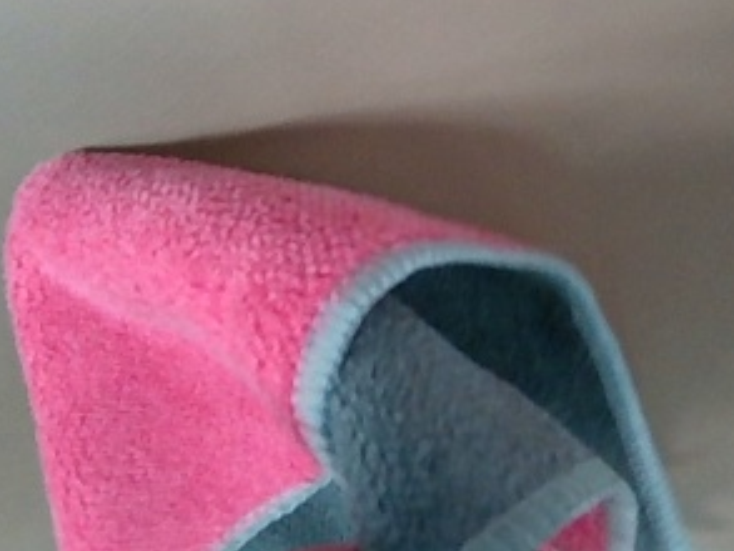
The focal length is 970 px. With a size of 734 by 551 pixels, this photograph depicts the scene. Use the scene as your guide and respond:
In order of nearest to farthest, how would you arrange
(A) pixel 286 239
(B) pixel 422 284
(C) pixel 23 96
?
(A) pixel 286 239
(B) pixel 422 284
(C) pixel 23 96

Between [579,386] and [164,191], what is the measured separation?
80 millimetres

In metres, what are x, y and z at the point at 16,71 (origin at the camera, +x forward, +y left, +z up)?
(0.206, 0.071, 0.042)

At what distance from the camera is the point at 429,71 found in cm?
19.1

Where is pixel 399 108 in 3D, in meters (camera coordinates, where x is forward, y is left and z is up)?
(0.196, -0.007, 0.034)

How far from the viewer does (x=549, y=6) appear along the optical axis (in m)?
0.180

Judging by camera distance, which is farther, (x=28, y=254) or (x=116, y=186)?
(x=28, y=254)

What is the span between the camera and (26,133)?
0.213 meters

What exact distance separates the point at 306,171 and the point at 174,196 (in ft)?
0.151

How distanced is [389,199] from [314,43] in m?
0.037

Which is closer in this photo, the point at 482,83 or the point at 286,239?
the point at 286,239

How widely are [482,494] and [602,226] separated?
3.94 inches

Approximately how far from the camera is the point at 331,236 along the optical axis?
5.37 inches

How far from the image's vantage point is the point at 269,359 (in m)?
0.131

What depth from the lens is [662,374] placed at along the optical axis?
219 mm

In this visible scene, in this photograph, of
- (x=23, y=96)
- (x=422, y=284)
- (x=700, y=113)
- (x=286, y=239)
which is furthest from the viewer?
(x=23, y=96)

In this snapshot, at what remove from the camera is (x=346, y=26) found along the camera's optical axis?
0.621 feet

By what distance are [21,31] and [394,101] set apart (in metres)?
0.076

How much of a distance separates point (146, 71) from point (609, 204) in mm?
99

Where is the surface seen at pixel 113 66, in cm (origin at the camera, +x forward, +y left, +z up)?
(20.1, 5.1, 4.3)

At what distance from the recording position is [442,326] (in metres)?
0.168

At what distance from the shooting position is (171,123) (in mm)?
206

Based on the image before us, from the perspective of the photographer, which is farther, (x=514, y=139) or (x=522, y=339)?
(x=514, y=139)
